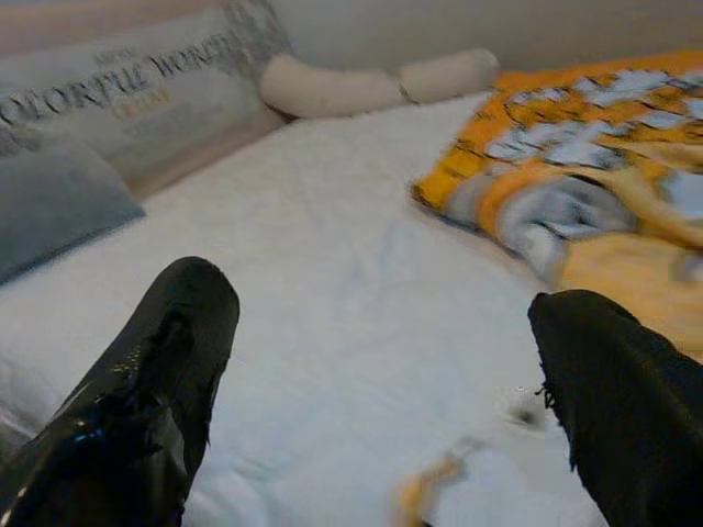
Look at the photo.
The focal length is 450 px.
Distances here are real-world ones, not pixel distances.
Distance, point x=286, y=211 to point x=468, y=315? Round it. 0.49m.
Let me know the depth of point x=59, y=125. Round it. 1.06m.
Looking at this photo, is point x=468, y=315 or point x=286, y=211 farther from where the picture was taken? Point x=286, y=211.
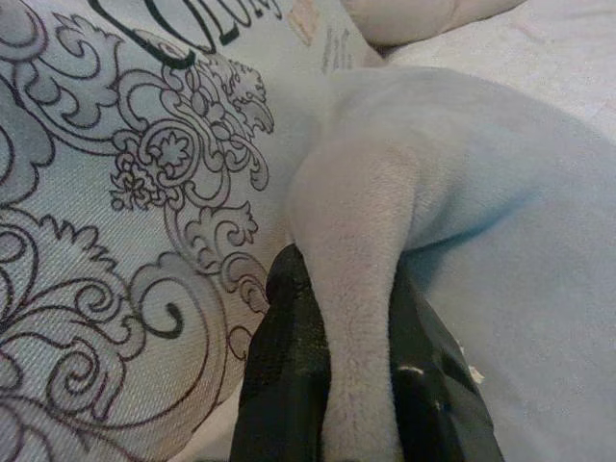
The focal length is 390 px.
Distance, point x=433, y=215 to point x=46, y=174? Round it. 0.09m.
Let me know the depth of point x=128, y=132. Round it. 0.12m.
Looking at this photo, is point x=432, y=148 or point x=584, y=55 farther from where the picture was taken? Point x=584, y=55.
